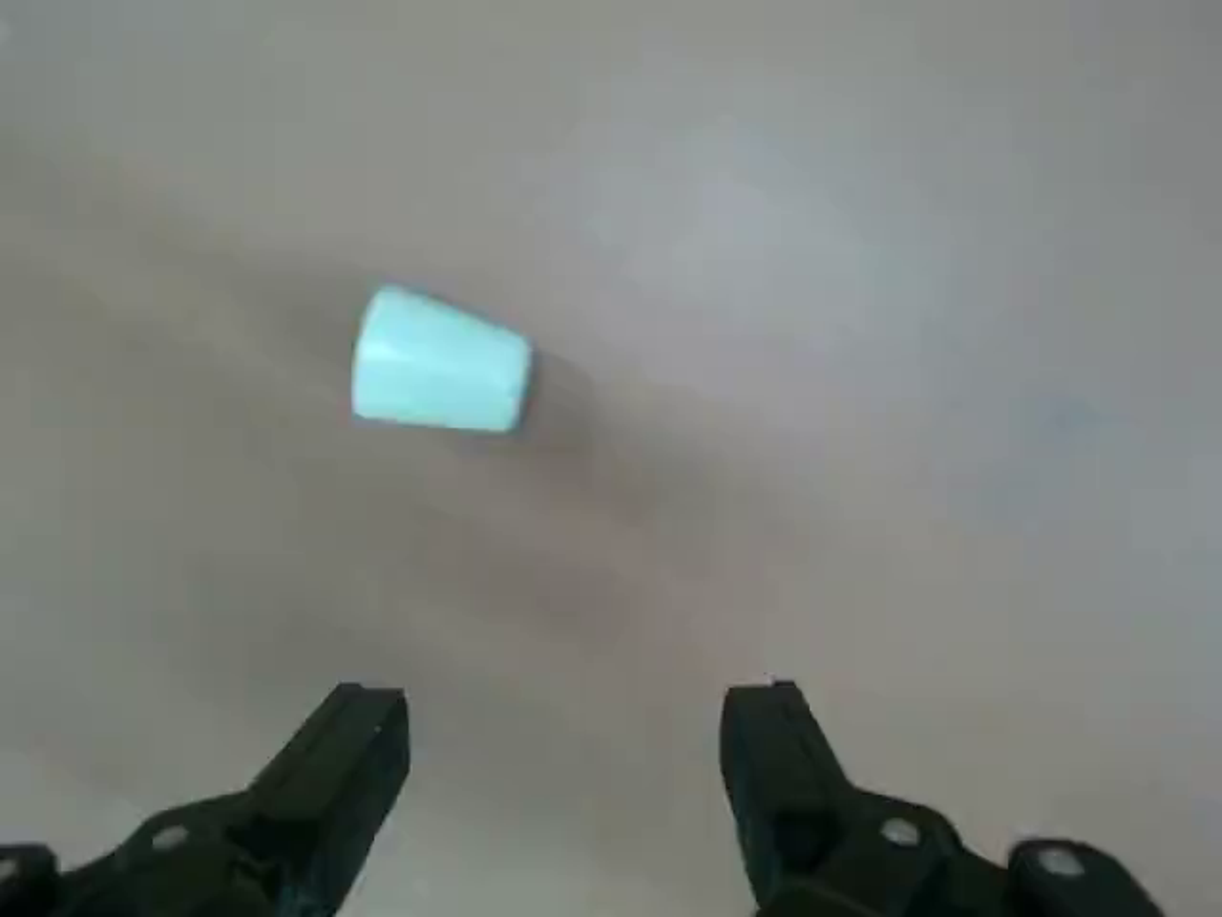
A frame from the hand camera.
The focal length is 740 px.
Q: How far does the blue cup located at column 434, row 363 lie from the point of view of this shot?
A: 0.391 m or so.
Q: Determine the physical width of the blue cup located at column 434, row 363.
A: That'd be about 0.090 m.
